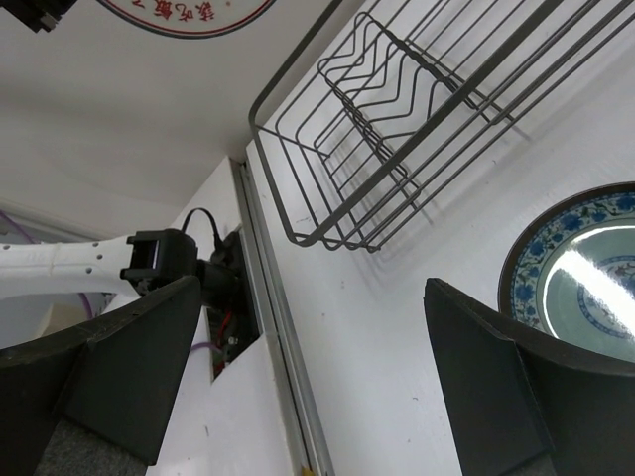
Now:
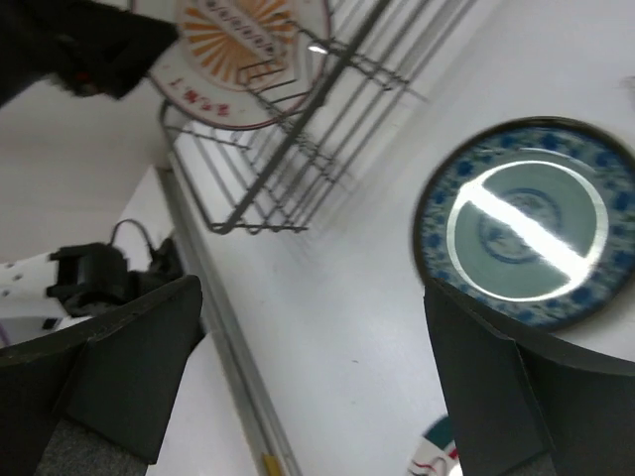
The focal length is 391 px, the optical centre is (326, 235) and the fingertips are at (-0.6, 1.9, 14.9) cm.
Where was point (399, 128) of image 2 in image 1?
[494, 163]
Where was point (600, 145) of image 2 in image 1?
out of view
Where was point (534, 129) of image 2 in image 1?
out of view
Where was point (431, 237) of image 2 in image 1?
[522, 288]
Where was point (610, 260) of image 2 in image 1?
out of view
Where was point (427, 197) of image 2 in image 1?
[523, 246]
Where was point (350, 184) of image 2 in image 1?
[433, 213]
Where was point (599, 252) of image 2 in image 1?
out of view
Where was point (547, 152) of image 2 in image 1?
out of view
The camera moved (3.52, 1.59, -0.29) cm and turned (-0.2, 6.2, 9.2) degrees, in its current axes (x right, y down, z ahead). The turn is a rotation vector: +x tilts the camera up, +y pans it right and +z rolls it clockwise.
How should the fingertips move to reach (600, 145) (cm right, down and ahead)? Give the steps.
Same point in image 1: out of view, so can't triangulate
Depth by eye ≈ 23.6 cm
Right of the camera ≈ 16.8 cm
Down from the camera ≈ -5.5 cm
Offset = (right, down, depth) - fingertips = (16.8, -5.5, 23.6) - (-0.6, 1.9, 14.9) = (17.4, -7.4, 8.7) cm
Is that point where the fingertips would close? no
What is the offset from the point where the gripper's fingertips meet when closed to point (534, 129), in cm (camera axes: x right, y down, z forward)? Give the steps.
Same point in image 1: out of view, so can't triangulate
Depth by eye ≈ 26.5 cm
Right of the camera ≈ 14.3 cm
Down from the camera ≈ -7.3 cm
Offset = (right, down, depth) - fingertips = (14.3, -7.3, 26.5) - (-0.6, 1.9, 14.9) = (14.9, -9.2, 11.6) cm
Is that point where the fingertips would close? no
